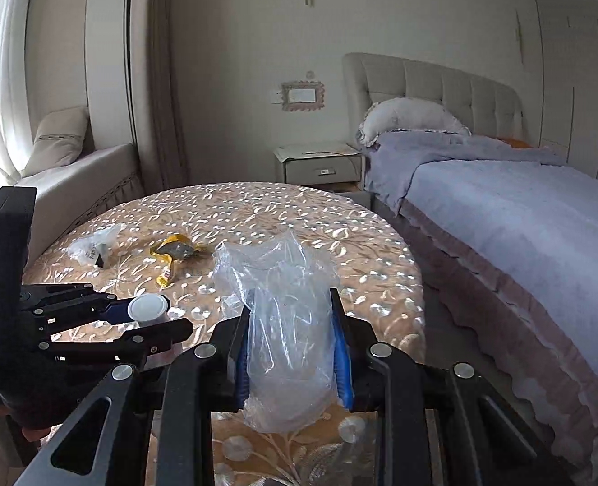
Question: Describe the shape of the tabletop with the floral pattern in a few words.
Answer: Round, with a curved edge

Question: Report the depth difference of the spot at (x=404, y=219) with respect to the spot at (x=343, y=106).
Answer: About -0.445 metres

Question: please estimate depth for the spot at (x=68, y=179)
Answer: About 0.604 metres

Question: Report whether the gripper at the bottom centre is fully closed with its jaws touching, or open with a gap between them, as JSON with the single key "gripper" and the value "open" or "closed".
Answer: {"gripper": "open"}

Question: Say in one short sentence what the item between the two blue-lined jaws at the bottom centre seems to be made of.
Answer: It seems to be made of thin, clear plastic.

